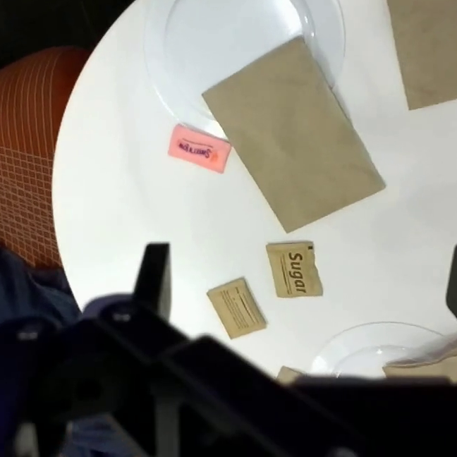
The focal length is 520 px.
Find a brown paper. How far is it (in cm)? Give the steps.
Pixel: (274, 105)
Edges: (250, 64), (335, 211)
Size in the image = sqrt((335 - 250)**2 + (211 - 64)**2) = 170 px
True size ~ 16.1 cm
Distance from the camera = focal length * true size / size in the image = 520 * 16.1 / 170 = 49.2 cm
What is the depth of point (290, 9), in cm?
44.5
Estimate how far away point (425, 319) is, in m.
0.519
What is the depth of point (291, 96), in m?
0.467
